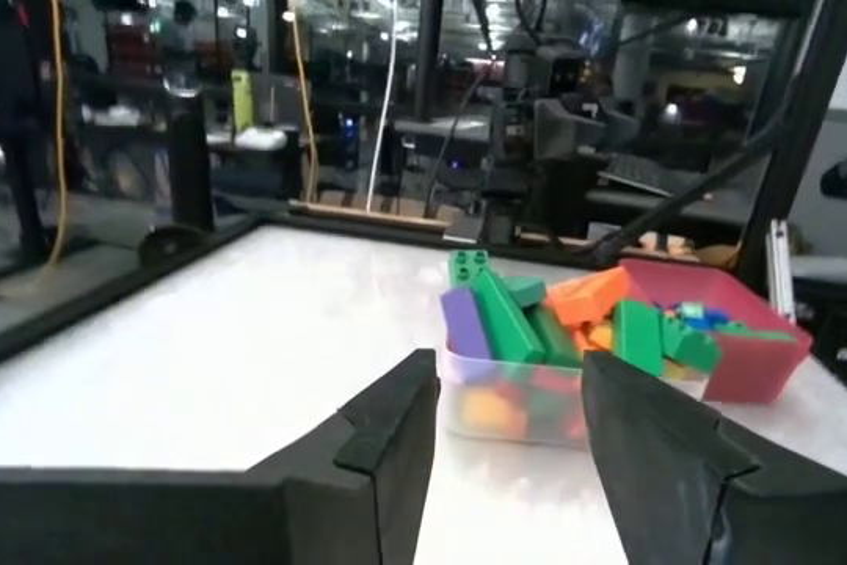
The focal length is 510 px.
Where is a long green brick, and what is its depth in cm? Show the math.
Pixel: (516, 346)
Edge pixels: (487, 331), (520, 310)
Size in the image = √((520 - 487)² + (331 - 310)²) = 39 px
Real size ≈ 2.8 cm
Depth = focal length × real size / size in the image = 510 × 2.8 / 39 = 36.6 cm
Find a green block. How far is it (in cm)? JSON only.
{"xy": [636, 319], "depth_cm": 36.2}
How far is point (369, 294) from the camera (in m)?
0.587
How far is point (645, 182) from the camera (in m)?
1.007
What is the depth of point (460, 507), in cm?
30.9
